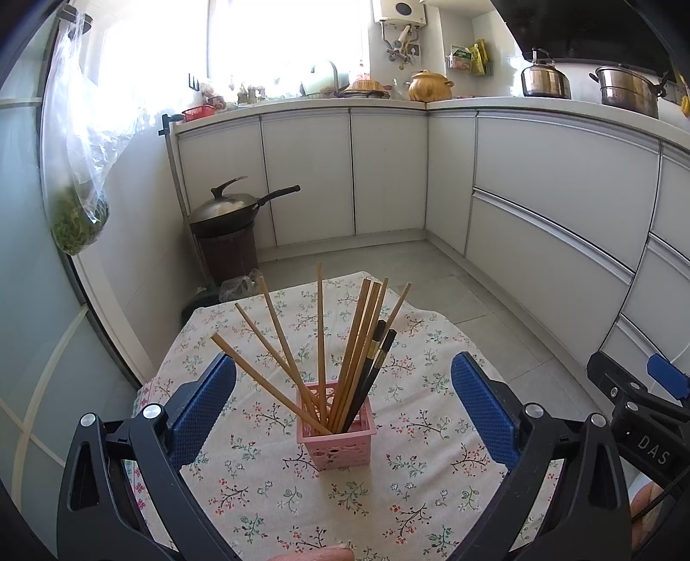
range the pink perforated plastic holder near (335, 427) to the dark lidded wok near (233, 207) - 86 cm.
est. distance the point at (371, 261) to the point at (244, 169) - 76 cm.
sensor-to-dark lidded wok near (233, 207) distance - 89 cm.
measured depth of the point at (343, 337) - 48 cm.
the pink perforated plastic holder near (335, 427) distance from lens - 27 cm.
